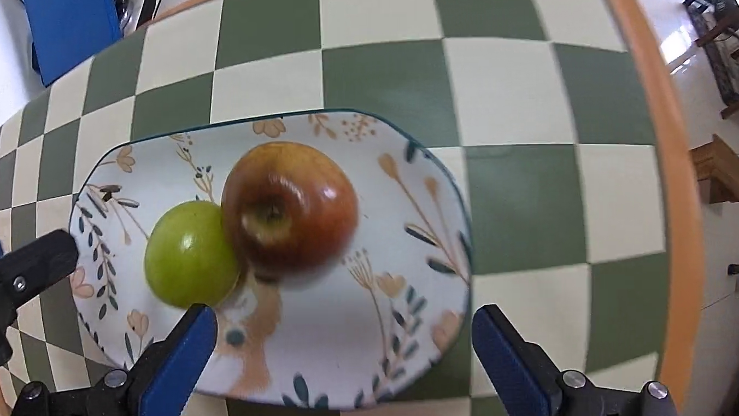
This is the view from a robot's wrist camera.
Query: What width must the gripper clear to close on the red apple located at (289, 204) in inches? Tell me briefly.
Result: Roughly 2.3 inches.
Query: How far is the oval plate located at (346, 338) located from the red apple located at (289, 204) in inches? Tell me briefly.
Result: My estimate is 3.6 inches.
